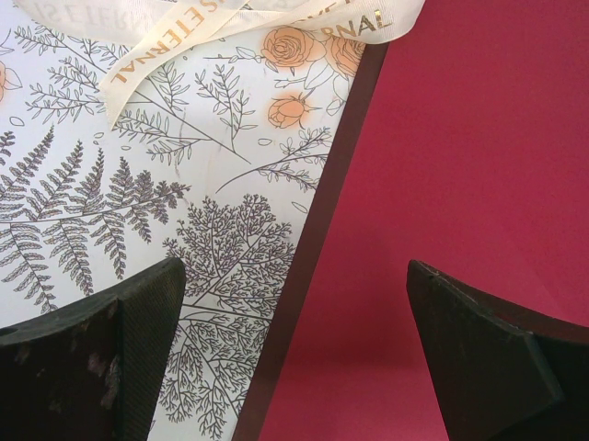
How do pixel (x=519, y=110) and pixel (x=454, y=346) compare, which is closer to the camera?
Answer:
pixel (x=454, y=346)
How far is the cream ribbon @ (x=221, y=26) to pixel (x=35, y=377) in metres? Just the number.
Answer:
0.193
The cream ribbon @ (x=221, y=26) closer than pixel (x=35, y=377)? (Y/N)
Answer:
N
